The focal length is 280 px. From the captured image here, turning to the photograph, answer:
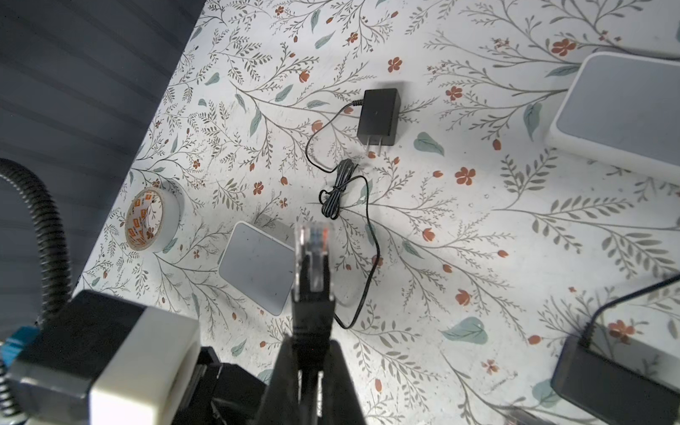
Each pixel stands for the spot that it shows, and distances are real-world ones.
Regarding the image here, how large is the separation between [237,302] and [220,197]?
0.134 m

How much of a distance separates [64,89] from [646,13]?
71.4cm

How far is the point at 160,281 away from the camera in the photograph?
394mm

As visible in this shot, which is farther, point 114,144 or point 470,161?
point 114,144

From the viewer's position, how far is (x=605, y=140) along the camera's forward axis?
223 millimetres

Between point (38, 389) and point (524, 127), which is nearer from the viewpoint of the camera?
point (38, 389)

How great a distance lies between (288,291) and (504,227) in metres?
0.206

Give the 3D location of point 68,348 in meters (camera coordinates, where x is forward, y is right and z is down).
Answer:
(0.080, -0.082, 0.039)

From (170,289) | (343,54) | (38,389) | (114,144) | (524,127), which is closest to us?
(38,389)

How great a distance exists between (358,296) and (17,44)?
1.864 feet

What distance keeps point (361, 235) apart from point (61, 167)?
1.742 ft

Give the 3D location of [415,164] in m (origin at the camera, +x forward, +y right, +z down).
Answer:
(0.292, 0.074, -0.046)

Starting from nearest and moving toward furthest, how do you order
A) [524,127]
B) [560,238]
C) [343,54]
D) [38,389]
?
[38,389]
[560,238]
[524,127]
[343,54]

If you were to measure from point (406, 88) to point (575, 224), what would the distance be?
7.33 inches

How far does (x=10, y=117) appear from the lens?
14.49 inches

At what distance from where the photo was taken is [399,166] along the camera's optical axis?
0.297 m

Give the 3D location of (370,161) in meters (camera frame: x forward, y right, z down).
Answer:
(0.310, 0.032, -0.053)

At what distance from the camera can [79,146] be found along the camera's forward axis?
45.5cm

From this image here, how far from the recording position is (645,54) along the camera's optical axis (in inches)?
9.52

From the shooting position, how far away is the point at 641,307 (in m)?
0.220

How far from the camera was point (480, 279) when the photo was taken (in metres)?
0.256

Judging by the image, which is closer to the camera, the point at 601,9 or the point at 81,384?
the point at 81,384

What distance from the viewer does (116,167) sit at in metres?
0.518
